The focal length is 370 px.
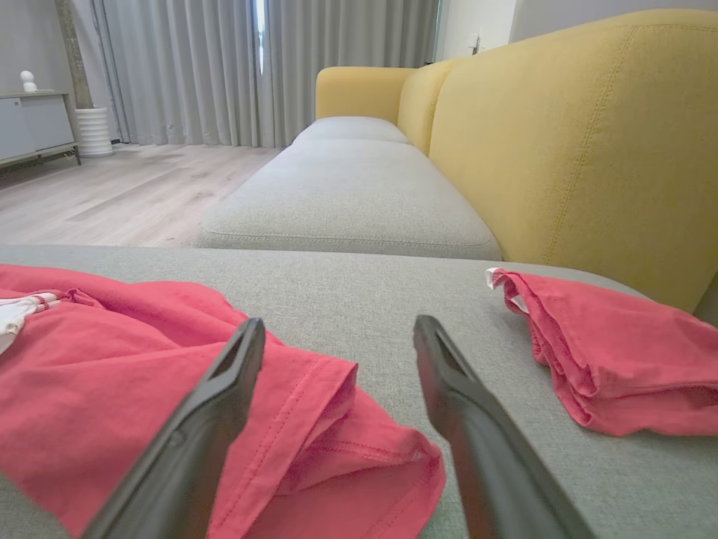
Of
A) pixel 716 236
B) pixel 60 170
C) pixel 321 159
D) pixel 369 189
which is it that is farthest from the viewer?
pixel 60 170

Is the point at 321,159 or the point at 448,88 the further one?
the point at 448,88

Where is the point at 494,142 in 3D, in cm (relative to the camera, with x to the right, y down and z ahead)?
(28.7, -26.8, 82.5)

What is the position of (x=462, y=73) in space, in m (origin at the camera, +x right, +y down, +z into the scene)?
(0.329, -0.624, 1.247)

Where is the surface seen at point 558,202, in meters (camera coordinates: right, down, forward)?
(0.300, -0.100, 0.585)

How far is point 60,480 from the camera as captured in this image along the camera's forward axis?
14.7 cm

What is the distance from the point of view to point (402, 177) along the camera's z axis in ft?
3.04

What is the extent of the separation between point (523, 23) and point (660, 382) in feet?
5.69

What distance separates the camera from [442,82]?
1.54 meters

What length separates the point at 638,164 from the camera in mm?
530

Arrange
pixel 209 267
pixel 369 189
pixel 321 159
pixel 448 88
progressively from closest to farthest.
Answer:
1. pixel 209 267
2. pixel 369 189
3. pixel 321 159
4. pixel 448 88

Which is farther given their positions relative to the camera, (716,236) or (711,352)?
(716,236)

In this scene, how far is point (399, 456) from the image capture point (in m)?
0.16

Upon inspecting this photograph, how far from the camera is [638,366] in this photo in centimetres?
23.6

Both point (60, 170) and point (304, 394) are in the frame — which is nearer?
point (304, 394)

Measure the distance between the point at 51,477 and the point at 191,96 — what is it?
12.911 feet

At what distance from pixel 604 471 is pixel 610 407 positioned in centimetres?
4.3

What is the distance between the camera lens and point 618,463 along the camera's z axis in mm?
211

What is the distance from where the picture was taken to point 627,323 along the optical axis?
26.1 cm

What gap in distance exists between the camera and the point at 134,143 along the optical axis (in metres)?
3.54

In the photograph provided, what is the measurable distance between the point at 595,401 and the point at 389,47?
363.5 cm

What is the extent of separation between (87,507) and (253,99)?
3786 mm

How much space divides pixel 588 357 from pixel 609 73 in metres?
0.46
